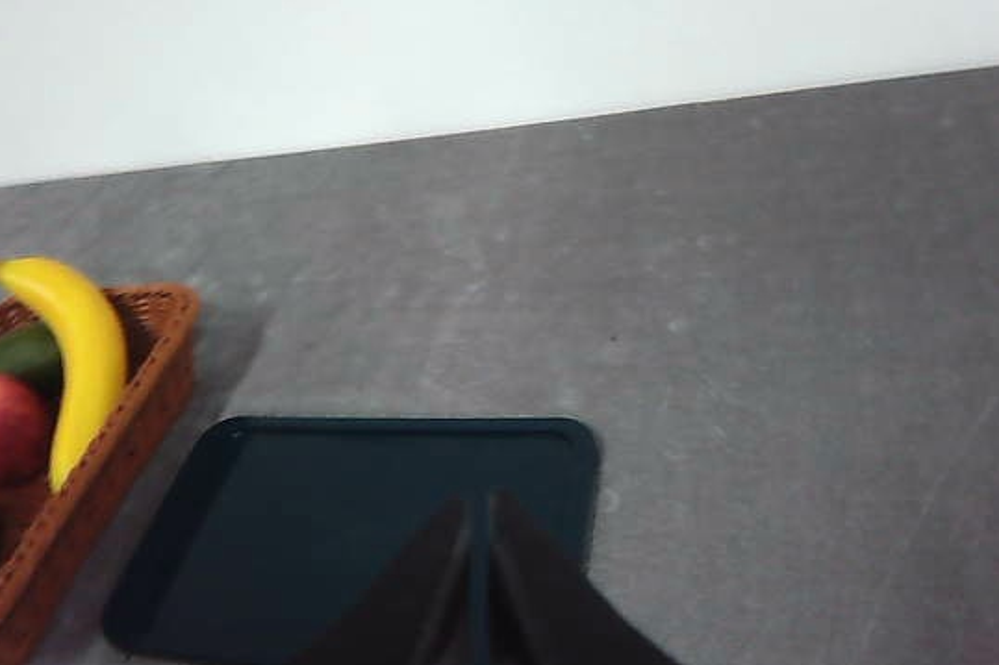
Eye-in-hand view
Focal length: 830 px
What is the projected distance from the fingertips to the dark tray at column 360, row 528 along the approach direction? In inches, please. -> 11.6
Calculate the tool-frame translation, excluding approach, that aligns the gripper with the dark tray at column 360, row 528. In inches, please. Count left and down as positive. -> +2.6, +8.3
